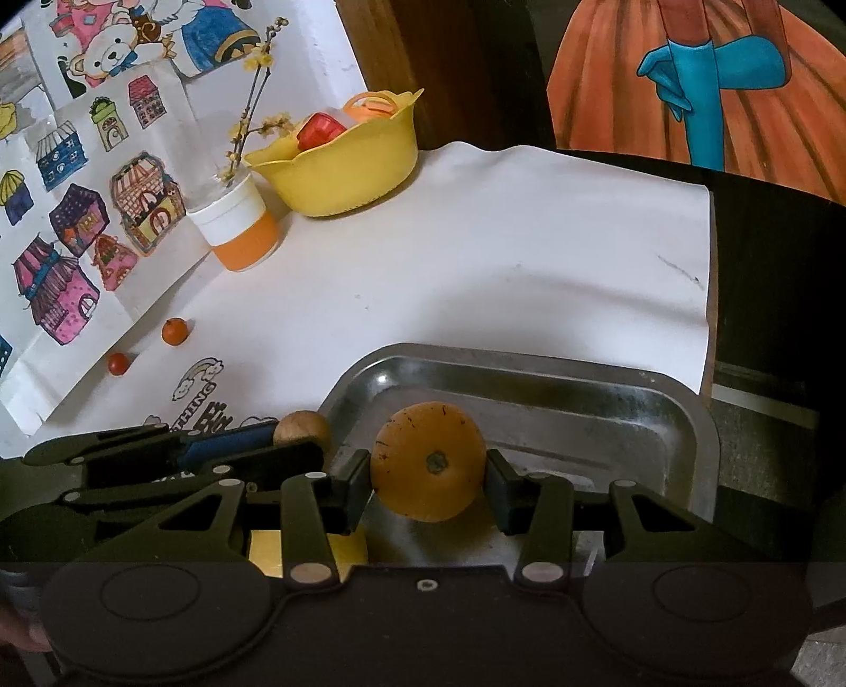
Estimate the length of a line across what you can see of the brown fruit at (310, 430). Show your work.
Physical size ≈ 2.6 cm
Opposite edges: (276, 425), (330, 434)
Size in the image = √((330 - 276)² + (434 - 425)²) = 55 px
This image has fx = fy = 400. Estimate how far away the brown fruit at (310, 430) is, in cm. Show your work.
Depth = focal length · physical size / size in the image = 400 · 2.6 / 55 = 18.9 cm
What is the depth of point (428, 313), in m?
0.269
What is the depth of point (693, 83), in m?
0.374
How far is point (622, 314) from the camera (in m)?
0.216
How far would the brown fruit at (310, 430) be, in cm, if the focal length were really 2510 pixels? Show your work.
Depth = focal length · physical size / size in the image = 2510 · 2.6 / 55 = 118.7 cm
